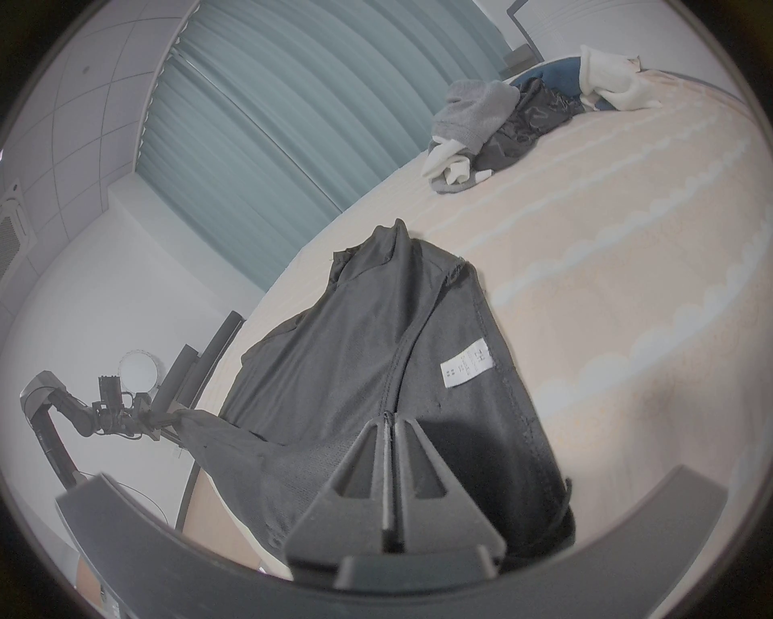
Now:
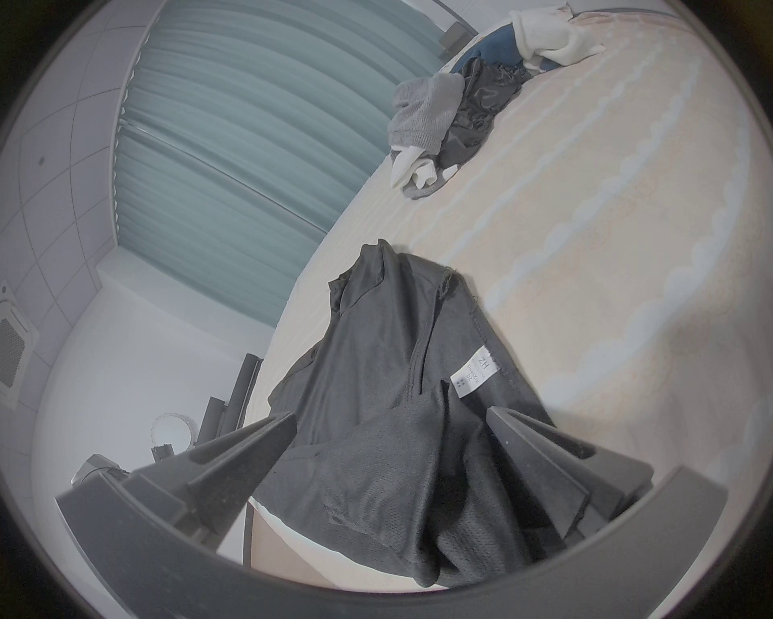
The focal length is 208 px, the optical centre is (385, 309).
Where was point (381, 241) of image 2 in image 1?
[398, 221]
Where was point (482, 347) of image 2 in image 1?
[480, 340]
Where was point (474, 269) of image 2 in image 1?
[487, 265]
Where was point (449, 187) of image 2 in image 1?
[479, 189]
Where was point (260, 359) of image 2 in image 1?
[243, 319]
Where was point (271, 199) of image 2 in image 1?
[297, 165]
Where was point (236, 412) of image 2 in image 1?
[207, 364]
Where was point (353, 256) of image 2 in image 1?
[365, 234]
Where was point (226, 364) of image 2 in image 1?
[210, 315]
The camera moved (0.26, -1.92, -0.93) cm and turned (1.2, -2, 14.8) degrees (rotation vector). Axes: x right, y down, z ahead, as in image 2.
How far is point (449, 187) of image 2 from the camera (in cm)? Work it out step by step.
Match in image 1: (479, 189)
Lens distortion: too large to triangulate
Estimated depth ≈ 26.2 cm
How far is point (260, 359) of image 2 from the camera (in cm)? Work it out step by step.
Match in image 1: (243, 319)
Lens distortion: too large to triangulate
Estimated depth ≈ 224.2 cm
